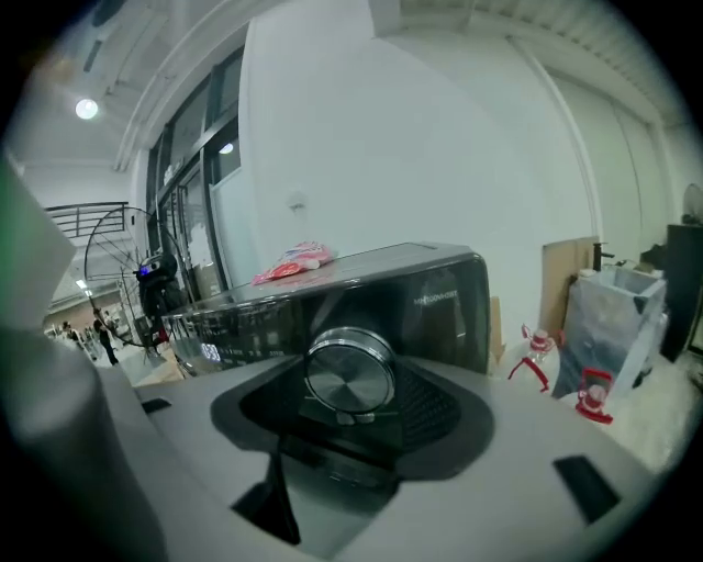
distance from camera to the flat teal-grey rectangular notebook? no flat teal-grey rectangular notebook in view
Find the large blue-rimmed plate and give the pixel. can't see any large blue-rimmed plate
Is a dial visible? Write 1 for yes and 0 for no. 1
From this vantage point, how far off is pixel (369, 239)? 0.838 m
